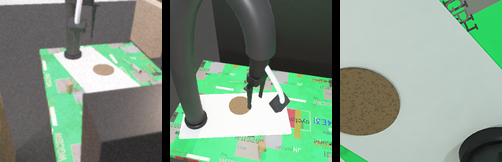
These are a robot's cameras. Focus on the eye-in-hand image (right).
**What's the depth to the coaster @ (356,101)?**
319 millimetres

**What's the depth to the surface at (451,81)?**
314 millimetres

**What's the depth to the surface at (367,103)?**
321 millimetres

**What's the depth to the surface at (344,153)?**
376 millimetres

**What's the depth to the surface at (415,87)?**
316 millimetres

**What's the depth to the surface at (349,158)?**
382 millimetres

